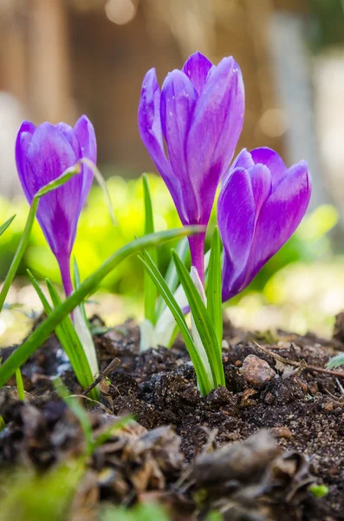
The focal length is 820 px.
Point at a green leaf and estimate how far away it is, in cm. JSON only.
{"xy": [152, 253], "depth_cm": 28.7}
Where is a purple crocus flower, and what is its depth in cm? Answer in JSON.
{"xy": [192, 134], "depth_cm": 21.2}
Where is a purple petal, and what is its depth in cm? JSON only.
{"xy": [216, 130], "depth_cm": 21.1}
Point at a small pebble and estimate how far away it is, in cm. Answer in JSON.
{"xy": [256, 371], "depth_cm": 23.4}
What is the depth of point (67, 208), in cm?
23.8
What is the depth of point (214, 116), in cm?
20.9
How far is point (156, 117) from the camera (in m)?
0.221
